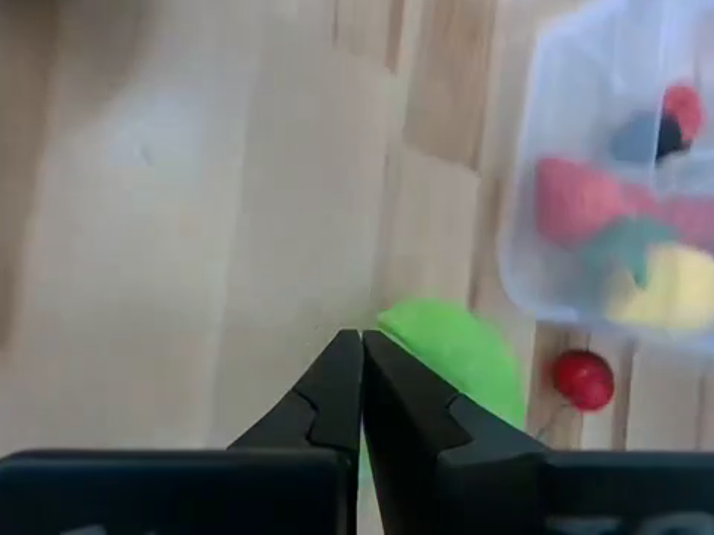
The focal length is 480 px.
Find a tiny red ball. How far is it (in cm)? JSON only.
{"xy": [583, 378], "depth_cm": 17.8}
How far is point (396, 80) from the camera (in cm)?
14.4
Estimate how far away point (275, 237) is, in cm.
12.2
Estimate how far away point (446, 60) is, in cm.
15.6
